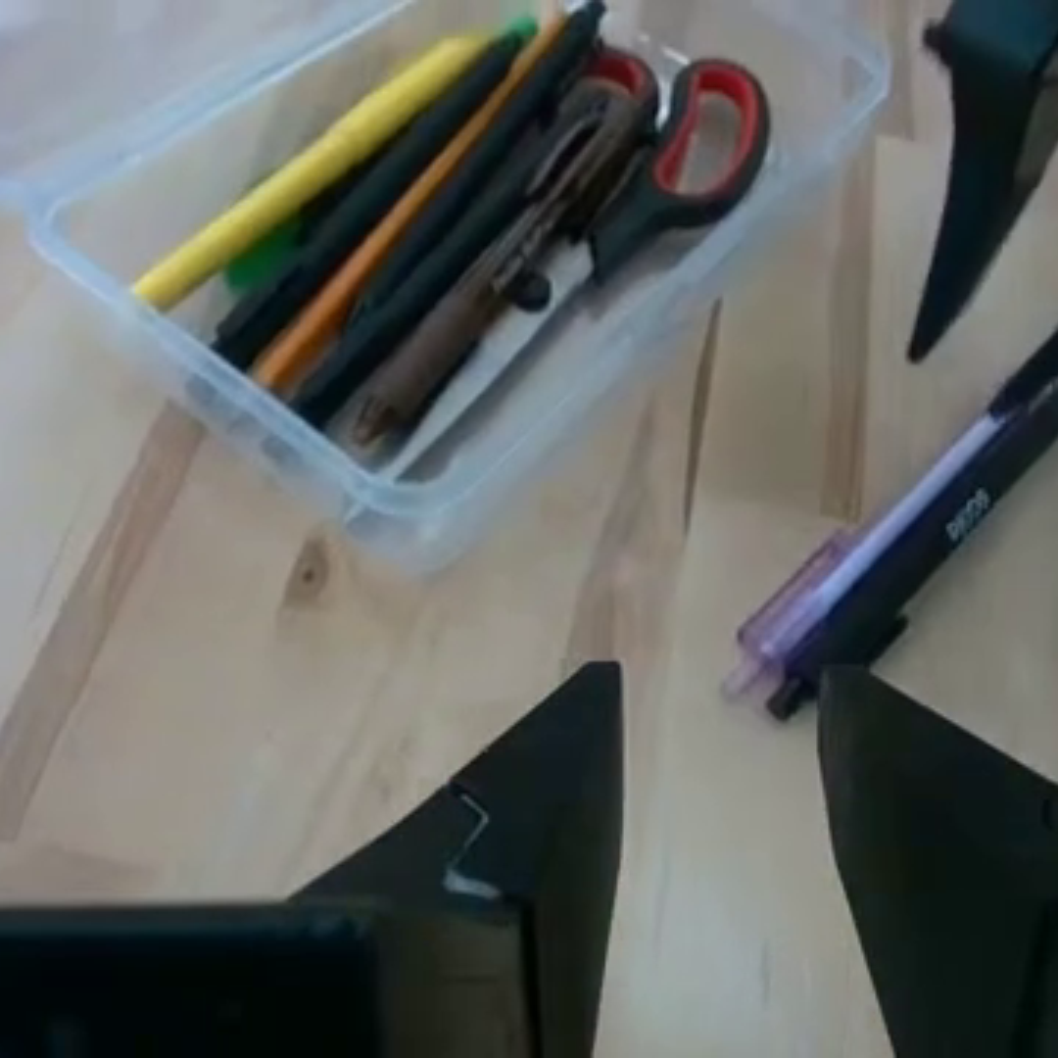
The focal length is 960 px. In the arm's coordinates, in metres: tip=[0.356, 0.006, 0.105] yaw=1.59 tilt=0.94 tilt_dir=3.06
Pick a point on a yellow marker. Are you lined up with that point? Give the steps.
Yellow marker: at (398, 101)
Spot straight below the gripper: (615, 907)
Gap right in the picture ≈ -0.070 m
Gap up in the picture ≈ 0.206 m
Picture right, in the arm's axes = (cos(yaw), sin(yaw)) = (cos(1.59), sin(1.59)) = (-0.019, 1.000)
Picture up, in the arm's axes = (-sin(yaw), cos(yaw)) = (-1.000, -0.019)
Move = gap right * picture right + gap up * picture up = -0.070 * (-0.019, 1.000) + 0.206 * (-1.000, -0.019) = (-0.205, -0.074) m
Goal = tip + move = (0.356, 0.006) + (-0.205, -0.074) = (0.151, -0.068) m
Length of the move = sqrt((-0.205)^2 + (-0.074)^2) = 0.218 m
Lined up (within 0.02 m)? 0.218 >= 0.02, so no
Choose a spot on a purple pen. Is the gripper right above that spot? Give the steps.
Purple pen: at (783, 627)
Spot straight below the gripper: (615, 907)
Gap right in the picture ≈ 0.038 m
Gap up in the picture ≈ 0.063 m
Picture right, in the arm's axes = (cos(yaw), sin(yaw)) = (cos(1.59), sin(1.59)) = (-0.019, 1.000)
Picture up, in the arm's axes = (-sin(yaw), cos(yaw)) = (-1.000, -0.019)
Move = gap right * picture right + gap up * picture up = 0.038 * (-0.019, 1.000) + 0.063 * (-1.000, -0.019) = (-0.064, 0.037) m
Goal = tip + move = (0.356, 0.006) + (-0.064, 0.037) = (0.292, 0.043) m
Length of the move = sqrt((-0.064)^2 + 0.037^2) = 0.074 m
Lined up (within 0.02 m)? 0.074 >= 0.02, so no
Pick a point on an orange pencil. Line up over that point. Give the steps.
Orange pencil: at (292, 354)
Spot straight below the gripper: (615, 907)
Gap right in the picture ≈ -0.087 m
Gap up in the picture ≈ 0.127 m
Picture right, in the arm's axes = (cos(yaw), sin(yaw)) = (cos(1.59), sin(1.59)) = (-0.019, 1.000)
Picture up, in the arm's axes = (-sin(yaw), cos(yaw)) = (-1.000, -0.019)
Move = gap right * picture right + gap up * picture up = -0.087 * (-0.019, 1.000) + 0.127 * (-1.000, -0.019) = (-0.125, -0.089) m
Goal = tip + move = (0.356, 0.006) + (-0.125, -0.089) = (0.231, -0.083) m
Length of the move = sqrt((-0.125)^2 + (-0.089)^2) = 0.153 m
Lined up already (within 0.02 m)? 0.153 >= 0.02, so no
